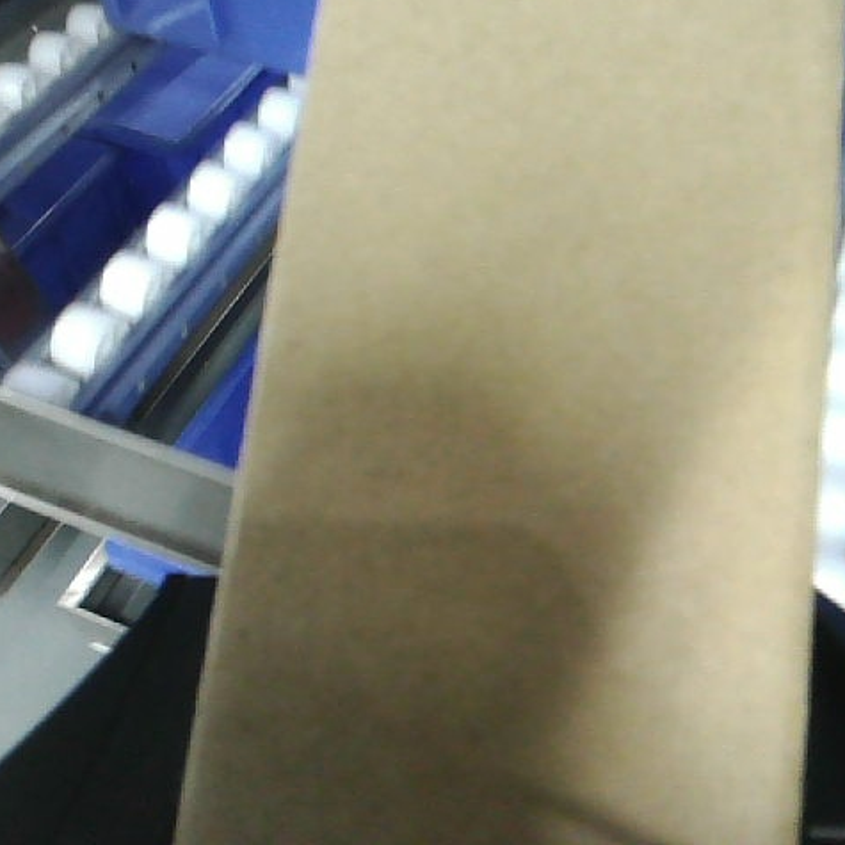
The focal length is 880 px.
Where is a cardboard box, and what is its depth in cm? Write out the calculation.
Location: (555, 347)
Edge pixels: (253, 402), (819, 437)
Size in the image = sqrt((819 - 253)^2 + (437 - 402)^2) = 567 px
True size: about 5.1 cm
Depth = focal length * true size / size in the image = 880 * 5.1 / 567 = 7.9 cm
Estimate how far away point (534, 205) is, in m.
0.079
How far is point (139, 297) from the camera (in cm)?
40.5
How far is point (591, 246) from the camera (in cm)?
7.8
